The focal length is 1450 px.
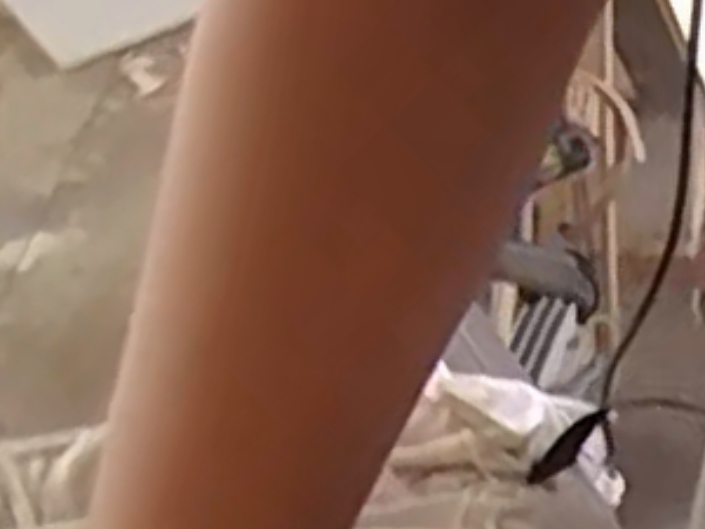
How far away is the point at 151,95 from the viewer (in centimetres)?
69.5

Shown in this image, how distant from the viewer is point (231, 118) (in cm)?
30.5

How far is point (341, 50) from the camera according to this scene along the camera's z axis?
30.2cm

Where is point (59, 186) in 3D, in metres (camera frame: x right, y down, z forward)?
(-0.130, -0.035, 0.650)

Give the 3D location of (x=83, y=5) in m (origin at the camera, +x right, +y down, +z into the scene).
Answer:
(-0.142, -0.136, 0.762)

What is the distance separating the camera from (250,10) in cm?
30.1

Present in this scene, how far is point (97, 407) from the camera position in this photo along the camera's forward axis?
56.4cm

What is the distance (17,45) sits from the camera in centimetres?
73.4

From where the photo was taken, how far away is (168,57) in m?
0.72

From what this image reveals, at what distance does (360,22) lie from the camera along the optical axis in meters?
0.30

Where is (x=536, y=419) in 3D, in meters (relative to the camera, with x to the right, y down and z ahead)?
(0.060, 0.050, 0.468)

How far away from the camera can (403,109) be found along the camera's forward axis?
31.0 centimetres
